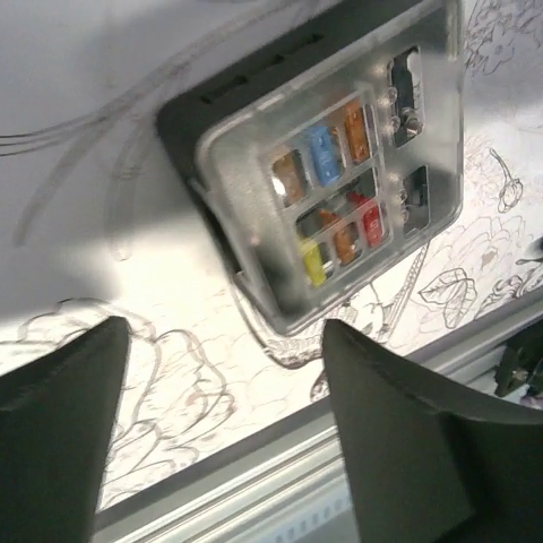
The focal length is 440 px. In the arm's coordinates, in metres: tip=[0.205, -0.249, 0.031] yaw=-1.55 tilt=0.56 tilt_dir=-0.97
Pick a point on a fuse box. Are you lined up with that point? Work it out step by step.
Fuse box: at (315, 152)
Spot straight below the gripper: (178, 283)
Gap right in the picture ≈ 0.031 m
Gap up in the picture ≈ 0.056 m
Picture right, in the arm's axes = (cos(yaw), sin(yaw)) = (cos(-1.55), sin(-1.55)) = (0.021, -1.000)
Picture up, in the arm's axes = (-sin(yaw), cos(yaw)) = (1.000, 0.021)
Move = gap right · picture right + gap up · picture up = 0.031 · (0.021, -1.000) + 0.056 · (1.000, 0.021) = (0.057, -0.030) m
Goal = tip + move = (0.205, -0.249) + (0.057, -0.030) = (0.262, -0.279) m
Distance to move = √(0.057² + (-0.030)²) = 0.064 m
Lined up (within 0.02 m)? 0.064 ≥ 0.02, so no
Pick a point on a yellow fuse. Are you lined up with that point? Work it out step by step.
Yellow fuse: at (310, 249)
Spot straight below the gripper: (178, 283)
Gap right in the picture ≈ 0.033 m
Gap up in the picture ≈ 0.025 m
Picture right, in the arm's axes = (cos(yaw), sin(yaw)) = (cos(-1.55), sin(-1.55)) = (0.021, -1.000)
Picture up, in the arm's axes = (-sin(yaw), cos(yaw)) = (1.000, 0.021)
Move = gap right · picture right + gap up · picture up = 0.033 · (0.021, -1.000) + 0.025 · (1.000, 0.021) = (0.026, -0.032) m
Goal = tip + move = (0.205, -0.249) + (0.026, -0.032) = (0.231, -0.281) m
Distance to move = √(0.026² + (-0.032)²) = 0.041 m
Lined up (within 0.02 m)? 0.041 ≥ 0.02, so no
